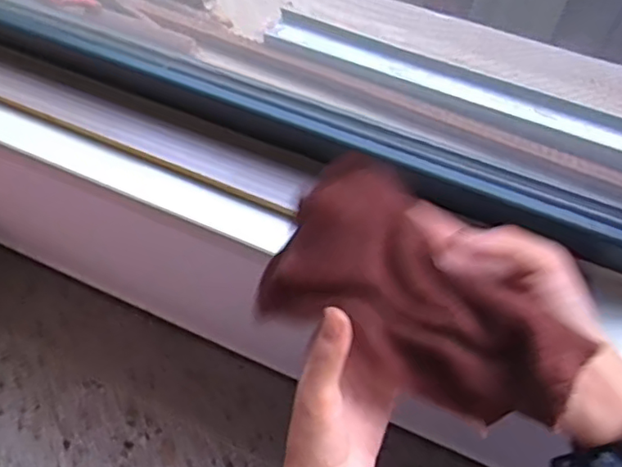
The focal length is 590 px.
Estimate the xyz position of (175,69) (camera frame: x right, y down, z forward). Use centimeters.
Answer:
(-14.3, -17.3, 61.8)

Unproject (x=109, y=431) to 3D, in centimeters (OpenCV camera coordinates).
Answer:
(-47.9, 46.9, 138.9)

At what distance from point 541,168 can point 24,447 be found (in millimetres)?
1317

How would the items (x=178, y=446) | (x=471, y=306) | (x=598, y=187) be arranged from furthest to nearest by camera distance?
(x=178, y=446), (x=598, y=187), (x=471, y=306)

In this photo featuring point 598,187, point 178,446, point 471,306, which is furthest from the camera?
point 178,446

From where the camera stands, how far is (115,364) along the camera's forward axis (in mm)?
1445

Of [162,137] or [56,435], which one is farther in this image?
[56,435]

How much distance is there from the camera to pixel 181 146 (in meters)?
0.676

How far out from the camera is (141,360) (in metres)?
1.446

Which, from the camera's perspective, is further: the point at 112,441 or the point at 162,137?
the point at 112,441

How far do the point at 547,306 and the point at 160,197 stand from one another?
18.03 inches

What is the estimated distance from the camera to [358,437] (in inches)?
13.38

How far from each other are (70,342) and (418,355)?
1.335 m

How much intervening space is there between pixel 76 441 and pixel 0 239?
1.700 feet

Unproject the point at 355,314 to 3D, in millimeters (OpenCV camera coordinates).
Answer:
(24, 43, 315)

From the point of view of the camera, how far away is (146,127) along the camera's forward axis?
0.691 m

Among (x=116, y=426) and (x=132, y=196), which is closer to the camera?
(x=132, y=196)

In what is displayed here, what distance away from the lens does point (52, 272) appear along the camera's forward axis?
146.9 cm

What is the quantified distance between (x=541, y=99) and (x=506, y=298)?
432mm

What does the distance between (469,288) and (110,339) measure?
1.309 metres

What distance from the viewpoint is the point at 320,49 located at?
72.8 centimetres

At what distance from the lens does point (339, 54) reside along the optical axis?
72.2 centimetres

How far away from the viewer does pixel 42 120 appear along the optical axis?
0.692 metres
